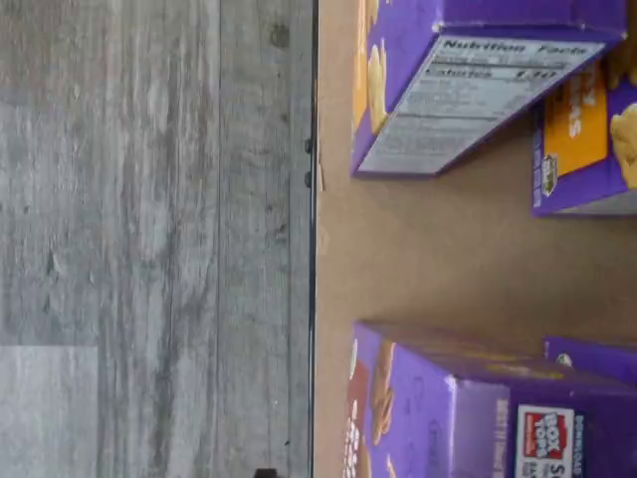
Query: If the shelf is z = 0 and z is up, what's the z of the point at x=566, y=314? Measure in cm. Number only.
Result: 0.0
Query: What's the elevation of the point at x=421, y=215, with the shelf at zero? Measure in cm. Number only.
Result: 0.0
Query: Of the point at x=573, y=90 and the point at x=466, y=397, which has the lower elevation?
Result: point at x=573, y=90
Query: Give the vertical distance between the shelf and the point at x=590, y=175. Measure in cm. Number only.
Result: 6.7
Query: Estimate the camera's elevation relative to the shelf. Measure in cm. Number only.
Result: 33.6
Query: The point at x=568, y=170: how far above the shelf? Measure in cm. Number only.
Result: 4.6
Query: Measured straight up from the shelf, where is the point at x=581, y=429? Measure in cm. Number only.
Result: 20.2
